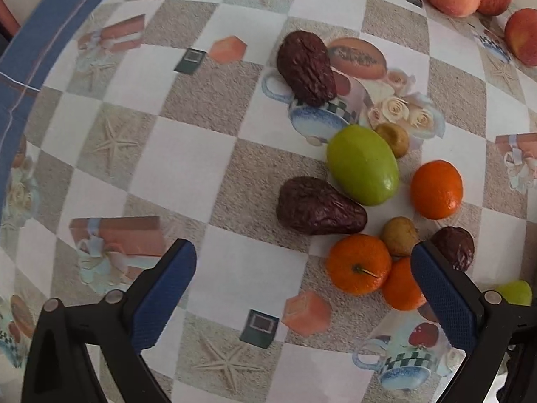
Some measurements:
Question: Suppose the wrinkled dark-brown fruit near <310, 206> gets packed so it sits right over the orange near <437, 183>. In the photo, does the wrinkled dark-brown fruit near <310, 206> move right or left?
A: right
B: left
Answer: A

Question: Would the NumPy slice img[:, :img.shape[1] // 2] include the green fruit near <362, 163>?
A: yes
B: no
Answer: B

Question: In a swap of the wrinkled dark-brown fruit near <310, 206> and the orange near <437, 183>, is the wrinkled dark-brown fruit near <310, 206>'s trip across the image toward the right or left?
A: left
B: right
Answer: B

